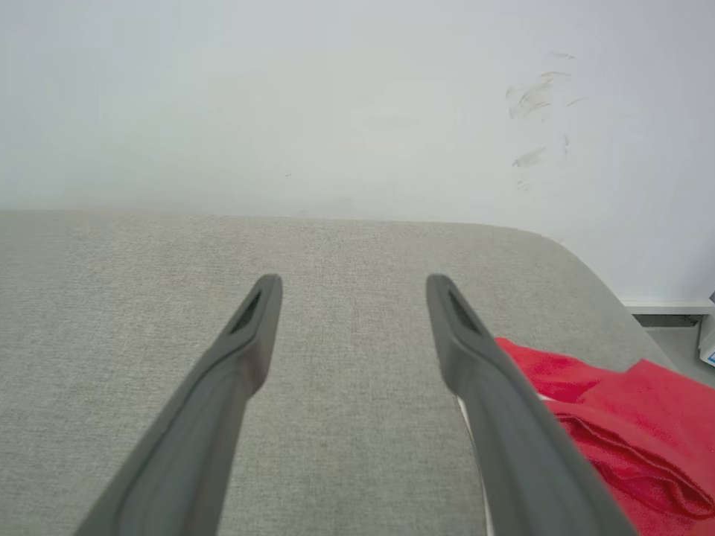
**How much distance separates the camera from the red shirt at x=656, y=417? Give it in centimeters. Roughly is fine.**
Estimated at 20 cm.

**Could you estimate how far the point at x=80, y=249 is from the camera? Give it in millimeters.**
Depth: 333 mm.

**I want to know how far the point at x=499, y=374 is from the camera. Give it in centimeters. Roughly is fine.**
Around 8 cm.

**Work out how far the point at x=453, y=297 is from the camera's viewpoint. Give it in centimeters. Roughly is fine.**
Around 10 cm.

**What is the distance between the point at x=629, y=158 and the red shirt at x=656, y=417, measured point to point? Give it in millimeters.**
Looks like 528 mm.

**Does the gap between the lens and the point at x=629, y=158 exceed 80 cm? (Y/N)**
N

